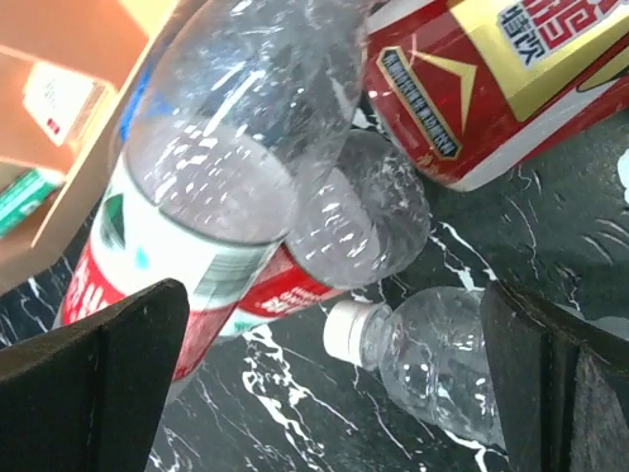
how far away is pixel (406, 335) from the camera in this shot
24.5 centimeters
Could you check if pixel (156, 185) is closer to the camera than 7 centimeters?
No
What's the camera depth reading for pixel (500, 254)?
24.5 centimeters
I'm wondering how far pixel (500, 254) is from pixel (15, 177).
28.1 centimeters
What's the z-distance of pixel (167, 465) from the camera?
53.2 centimeters
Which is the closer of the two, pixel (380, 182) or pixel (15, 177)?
Pixel (380, 182)
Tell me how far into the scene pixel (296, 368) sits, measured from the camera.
36.2 centimeters
